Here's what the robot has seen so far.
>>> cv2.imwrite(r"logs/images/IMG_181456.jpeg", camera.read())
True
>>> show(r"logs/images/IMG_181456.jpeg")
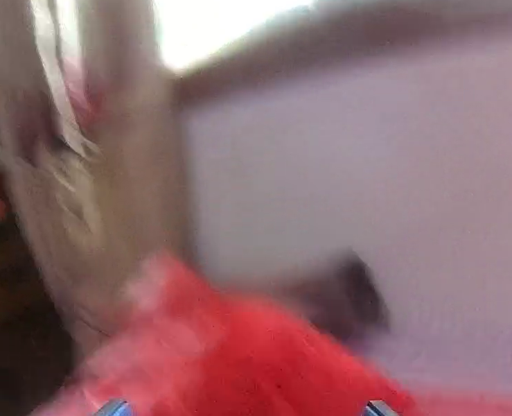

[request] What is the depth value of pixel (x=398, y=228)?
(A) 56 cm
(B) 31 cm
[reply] A
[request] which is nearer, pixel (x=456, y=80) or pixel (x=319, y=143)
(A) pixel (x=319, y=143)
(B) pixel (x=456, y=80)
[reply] B
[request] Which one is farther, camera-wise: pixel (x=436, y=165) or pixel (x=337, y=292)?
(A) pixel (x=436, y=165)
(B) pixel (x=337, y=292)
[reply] B
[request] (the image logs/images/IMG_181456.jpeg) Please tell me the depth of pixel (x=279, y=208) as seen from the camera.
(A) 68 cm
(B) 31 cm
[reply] A
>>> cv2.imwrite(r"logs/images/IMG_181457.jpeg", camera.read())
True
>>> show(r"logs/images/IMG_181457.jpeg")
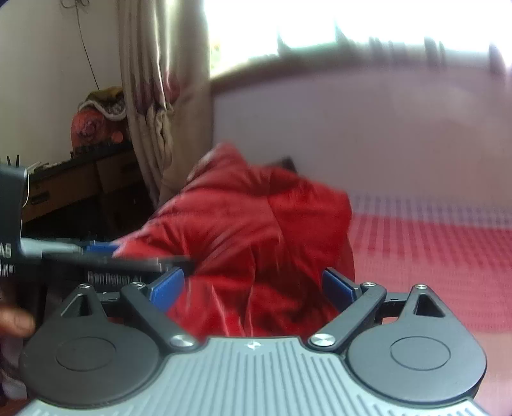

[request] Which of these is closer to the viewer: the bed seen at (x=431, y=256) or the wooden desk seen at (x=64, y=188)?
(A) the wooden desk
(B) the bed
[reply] B
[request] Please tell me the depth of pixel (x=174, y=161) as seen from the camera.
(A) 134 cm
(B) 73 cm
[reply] B
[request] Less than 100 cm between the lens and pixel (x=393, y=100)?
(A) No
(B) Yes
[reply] B
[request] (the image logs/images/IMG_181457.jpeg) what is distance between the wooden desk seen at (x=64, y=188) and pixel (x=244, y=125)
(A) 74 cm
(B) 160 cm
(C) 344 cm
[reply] A
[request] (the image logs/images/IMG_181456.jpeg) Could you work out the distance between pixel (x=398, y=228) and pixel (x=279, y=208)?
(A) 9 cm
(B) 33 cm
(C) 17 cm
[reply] C
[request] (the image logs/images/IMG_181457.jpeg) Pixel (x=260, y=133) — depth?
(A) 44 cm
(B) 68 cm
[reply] B
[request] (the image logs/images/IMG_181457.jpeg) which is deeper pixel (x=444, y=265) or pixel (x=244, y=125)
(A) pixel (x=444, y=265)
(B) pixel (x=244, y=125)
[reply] B
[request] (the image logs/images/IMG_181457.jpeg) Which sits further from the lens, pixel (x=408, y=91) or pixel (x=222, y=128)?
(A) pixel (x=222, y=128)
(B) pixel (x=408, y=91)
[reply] A
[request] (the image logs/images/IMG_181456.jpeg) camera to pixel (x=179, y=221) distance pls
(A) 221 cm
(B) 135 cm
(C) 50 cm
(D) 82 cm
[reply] D
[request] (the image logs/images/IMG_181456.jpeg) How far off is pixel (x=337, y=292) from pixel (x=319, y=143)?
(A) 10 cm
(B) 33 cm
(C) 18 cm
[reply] C
